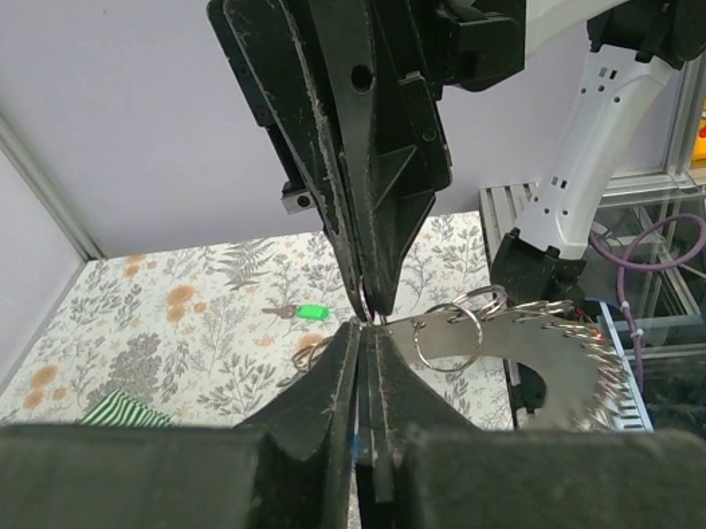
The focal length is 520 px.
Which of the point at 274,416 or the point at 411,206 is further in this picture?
the point at 411,206

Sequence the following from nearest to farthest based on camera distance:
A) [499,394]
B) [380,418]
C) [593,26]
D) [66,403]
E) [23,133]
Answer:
[380,418]
[593,26]
[499,394]
[66,403]
[23,133]

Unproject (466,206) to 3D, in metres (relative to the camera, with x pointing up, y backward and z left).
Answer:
(0.100, -0.892, -0.195)

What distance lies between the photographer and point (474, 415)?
1.856ft

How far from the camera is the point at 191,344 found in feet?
2.446

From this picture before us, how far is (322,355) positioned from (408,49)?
0.479 feet

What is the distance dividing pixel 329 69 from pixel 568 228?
1.266ft

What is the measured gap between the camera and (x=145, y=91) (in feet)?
2.592

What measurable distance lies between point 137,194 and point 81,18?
0.290 m

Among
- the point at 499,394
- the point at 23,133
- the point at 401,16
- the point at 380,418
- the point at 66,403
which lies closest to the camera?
the point at 380,418

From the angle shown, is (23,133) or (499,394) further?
(23,133)

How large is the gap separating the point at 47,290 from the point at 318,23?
0.901 metres

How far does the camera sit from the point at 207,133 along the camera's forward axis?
0.830 m

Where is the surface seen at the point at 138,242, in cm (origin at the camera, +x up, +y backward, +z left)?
(4.1, -99.2, 40.2)

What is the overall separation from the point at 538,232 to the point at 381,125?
1.171 ft

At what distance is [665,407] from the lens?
1.887ft

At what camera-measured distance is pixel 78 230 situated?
96.7 centimetres

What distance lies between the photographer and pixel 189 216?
94.4 cm

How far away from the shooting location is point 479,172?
0.846 metres

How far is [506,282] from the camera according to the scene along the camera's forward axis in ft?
1.776

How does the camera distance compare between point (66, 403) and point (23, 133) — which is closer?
point (66, 403)

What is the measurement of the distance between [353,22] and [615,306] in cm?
57.0

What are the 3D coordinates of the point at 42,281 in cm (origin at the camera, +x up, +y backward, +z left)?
(-2.9, -90.1, 53.1)
